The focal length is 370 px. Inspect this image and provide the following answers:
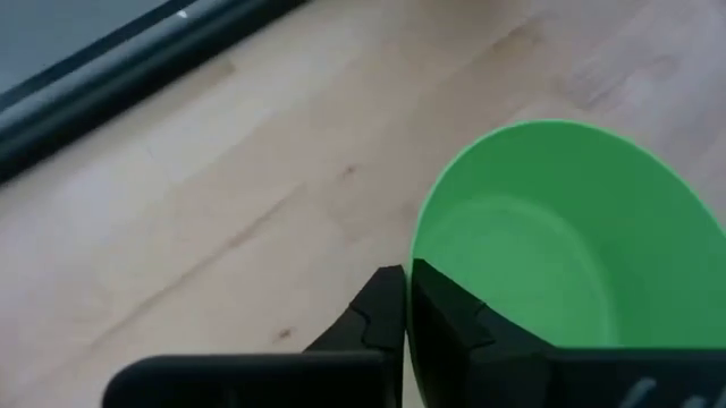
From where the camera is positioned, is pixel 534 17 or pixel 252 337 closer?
pixel 252 337

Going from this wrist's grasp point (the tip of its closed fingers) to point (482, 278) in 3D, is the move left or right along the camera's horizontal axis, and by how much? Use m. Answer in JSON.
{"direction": "right", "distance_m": 0.034}

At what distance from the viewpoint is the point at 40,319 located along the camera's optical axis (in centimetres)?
19.7

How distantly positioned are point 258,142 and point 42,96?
0.450 ft

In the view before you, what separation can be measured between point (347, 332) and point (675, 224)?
0.134 metres

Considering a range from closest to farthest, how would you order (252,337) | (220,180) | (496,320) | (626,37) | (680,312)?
(496,320) → (680,312) → (252,337) → (220,180) → (626,37)

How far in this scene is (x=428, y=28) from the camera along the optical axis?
26.7cm

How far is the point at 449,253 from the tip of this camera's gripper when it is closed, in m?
0.036

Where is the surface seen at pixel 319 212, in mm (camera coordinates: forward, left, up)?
(218, 28, -3)

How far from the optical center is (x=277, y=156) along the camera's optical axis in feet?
0.756

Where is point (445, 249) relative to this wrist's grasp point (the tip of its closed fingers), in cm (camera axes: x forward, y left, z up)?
(2.9, -2.0, 0.3)

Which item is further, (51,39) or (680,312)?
(51,39)

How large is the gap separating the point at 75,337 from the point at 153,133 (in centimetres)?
12.6

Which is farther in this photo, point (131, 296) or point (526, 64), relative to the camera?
point (526, 64)

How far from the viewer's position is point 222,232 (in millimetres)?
214

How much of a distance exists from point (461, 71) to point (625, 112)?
0.113m

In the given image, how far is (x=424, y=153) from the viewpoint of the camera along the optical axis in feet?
0.761

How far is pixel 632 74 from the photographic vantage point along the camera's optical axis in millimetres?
254

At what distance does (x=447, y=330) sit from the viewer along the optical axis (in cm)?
6.5

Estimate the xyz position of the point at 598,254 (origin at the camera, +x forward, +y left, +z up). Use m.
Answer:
(0.147, -0.094, -0.019)

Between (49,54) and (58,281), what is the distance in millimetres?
154

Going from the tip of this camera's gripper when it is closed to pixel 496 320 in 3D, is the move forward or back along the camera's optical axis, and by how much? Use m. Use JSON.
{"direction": "back", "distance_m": 0.043}

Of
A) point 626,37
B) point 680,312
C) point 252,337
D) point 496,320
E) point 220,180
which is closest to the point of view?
point 496,320

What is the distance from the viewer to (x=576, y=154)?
0.449ft

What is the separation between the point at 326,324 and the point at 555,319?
0.112 meters

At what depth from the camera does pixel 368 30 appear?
26.6 centimetres

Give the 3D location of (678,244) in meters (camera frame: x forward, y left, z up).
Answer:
(0.129, -0.111, -0.013)
